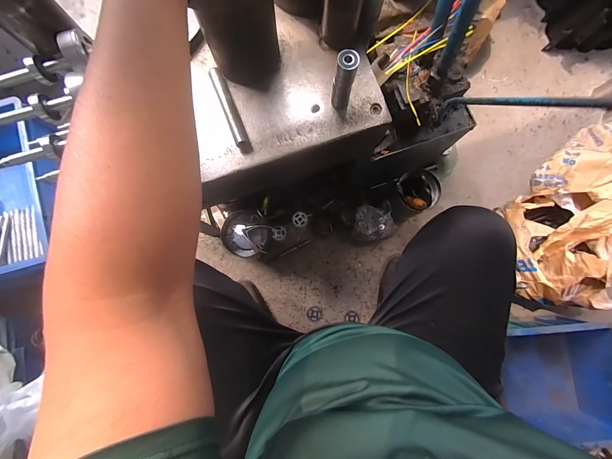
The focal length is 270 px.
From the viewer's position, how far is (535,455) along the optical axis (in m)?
0.228

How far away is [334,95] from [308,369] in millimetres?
422

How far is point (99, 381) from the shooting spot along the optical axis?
0.155 meters

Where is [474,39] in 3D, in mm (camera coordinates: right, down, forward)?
(530, -597, 850)

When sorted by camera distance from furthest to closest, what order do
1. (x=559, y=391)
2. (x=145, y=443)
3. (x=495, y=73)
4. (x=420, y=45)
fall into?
(x=495, y=73)
(x=559, y=391)
(x=420, y=45)
(x=145, y=443)

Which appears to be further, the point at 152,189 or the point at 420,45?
the point at 420,45

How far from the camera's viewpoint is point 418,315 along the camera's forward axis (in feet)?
1.461

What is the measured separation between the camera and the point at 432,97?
567 millimetres

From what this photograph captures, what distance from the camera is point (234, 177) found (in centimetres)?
81.7

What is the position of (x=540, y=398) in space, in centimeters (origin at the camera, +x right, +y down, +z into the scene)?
(66.2, 47.8, 76.5)

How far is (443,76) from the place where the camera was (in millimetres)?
529

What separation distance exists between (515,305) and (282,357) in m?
0.822

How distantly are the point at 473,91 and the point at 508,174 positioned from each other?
12.58 inches

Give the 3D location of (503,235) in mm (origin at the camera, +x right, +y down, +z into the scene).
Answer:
(301, 10, 411)

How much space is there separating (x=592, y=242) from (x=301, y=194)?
2.635ft

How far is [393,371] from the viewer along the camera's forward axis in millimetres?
347

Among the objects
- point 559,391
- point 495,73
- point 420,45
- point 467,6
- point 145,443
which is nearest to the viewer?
point 145,443

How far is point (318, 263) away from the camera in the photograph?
0.867m

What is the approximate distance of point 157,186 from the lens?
0.187 metres

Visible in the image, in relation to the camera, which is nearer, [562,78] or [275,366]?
[275,366]

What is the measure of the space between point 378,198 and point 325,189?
17.4 centimetres

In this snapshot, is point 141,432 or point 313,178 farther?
point 313,178

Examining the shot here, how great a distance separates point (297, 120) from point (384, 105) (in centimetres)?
15.3
